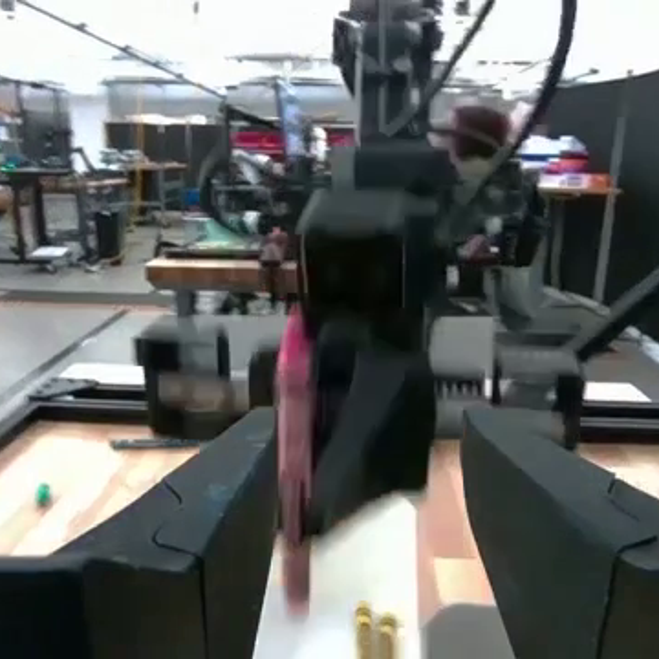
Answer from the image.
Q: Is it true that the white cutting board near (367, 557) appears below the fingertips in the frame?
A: Yes.
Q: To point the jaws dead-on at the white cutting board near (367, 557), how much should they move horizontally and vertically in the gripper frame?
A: The alignment correction needed for the white cutting board near (367, 557) in the gripper's own frame is 0.019 m to the right and 0.211 m down.
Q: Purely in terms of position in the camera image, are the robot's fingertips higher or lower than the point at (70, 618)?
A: In the camera image, the robot's fingertips appear higher than the point at (70, 618).
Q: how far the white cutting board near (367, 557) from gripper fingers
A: Right now, the white cutting board near (367, 557) is 0.302 m from the gripper tips.
